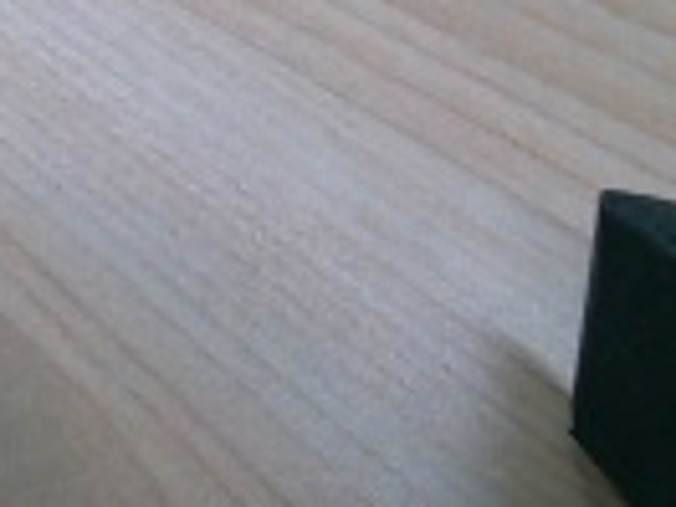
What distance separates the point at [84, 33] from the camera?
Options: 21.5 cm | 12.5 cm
12.5 cm
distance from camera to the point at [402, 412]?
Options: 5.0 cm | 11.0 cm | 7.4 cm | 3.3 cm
11.0 cm
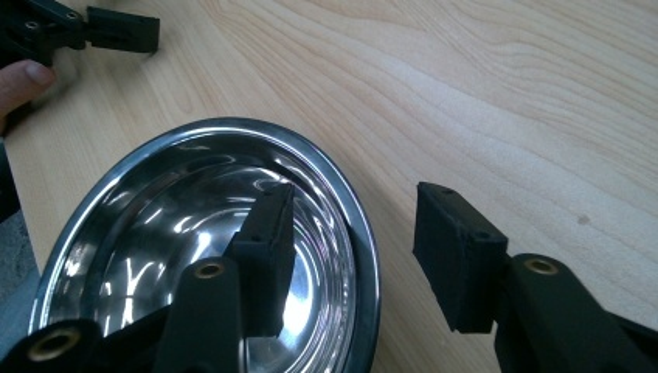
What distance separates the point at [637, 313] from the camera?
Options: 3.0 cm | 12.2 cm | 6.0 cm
12.2 cm
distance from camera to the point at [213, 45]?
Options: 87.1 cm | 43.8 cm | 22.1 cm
22.1 cm
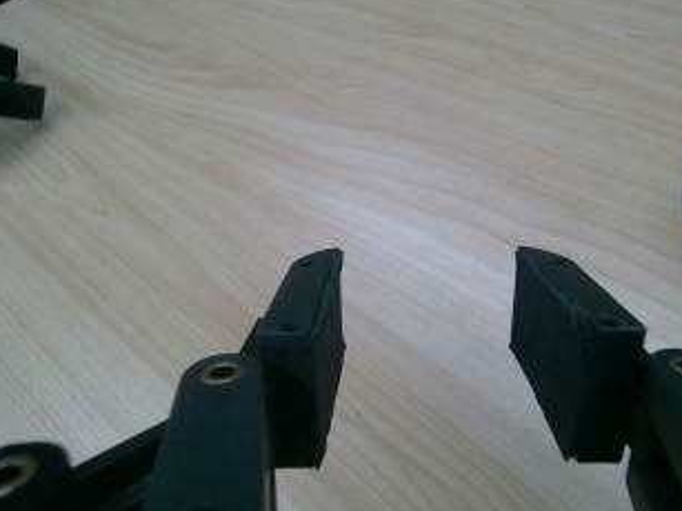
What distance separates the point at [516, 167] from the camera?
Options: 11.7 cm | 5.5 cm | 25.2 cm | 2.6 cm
25.2 cm
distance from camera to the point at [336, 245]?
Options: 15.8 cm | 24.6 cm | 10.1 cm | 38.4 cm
24.6 cm
